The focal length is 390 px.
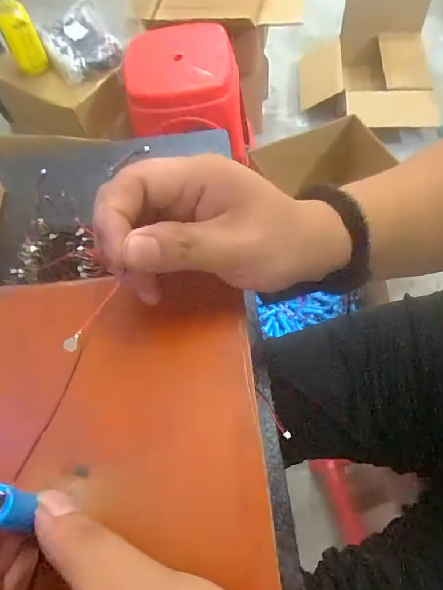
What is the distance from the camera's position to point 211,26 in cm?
96.1

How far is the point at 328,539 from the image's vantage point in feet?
2.654

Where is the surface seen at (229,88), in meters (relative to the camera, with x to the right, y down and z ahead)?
(0.022, -0.507, 1.001)

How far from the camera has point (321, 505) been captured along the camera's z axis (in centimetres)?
86.5

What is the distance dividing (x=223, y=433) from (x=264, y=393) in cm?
11.2

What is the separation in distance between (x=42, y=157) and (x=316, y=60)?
3.592 feet

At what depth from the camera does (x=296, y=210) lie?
0.215m

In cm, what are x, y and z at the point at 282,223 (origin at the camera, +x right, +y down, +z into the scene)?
(3.2, -3.7, 20.3)

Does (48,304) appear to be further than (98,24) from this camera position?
No

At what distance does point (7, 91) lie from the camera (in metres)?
1.133

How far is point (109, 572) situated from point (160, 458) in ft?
0.240

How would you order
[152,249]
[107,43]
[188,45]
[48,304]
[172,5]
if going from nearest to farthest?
1. [152,249]
2. [48,304]
3. [188,45]
4. [107,43]
5. [172,5]

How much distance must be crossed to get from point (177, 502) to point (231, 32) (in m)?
1.172

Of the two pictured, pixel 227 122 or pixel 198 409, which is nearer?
pixel 198 409

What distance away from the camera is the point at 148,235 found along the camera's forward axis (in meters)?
0.180

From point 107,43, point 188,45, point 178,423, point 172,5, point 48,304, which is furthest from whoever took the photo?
point 172,5

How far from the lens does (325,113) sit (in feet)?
4.542

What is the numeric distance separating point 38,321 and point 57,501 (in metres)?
0.113

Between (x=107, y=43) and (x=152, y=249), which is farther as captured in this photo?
(x=107, y=43)

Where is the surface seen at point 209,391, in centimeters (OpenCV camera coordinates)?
(-0.7, 5.5, 21.4)

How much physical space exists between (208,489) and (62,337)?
121 mm

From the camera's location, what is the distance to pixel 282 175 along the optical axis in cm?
111.2

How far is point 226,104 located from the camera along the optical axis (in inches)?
38.96
